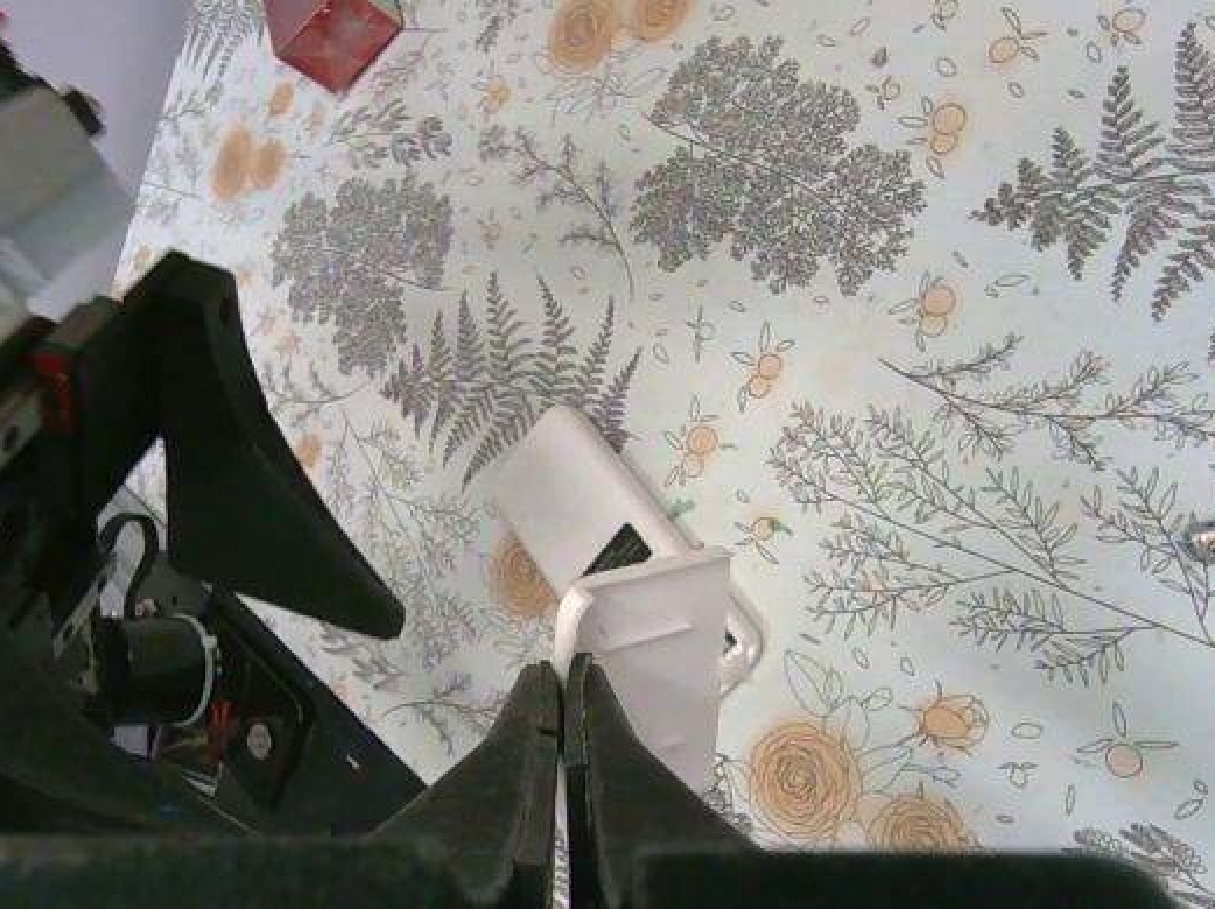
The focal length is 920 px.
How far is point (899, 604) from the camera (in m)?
0.295
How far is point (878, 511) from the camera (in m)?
0.301
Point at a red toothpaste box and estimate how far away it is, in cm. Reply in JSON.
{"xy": [327, 40], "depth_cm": 46.3}
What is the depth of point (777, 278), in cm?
32.9
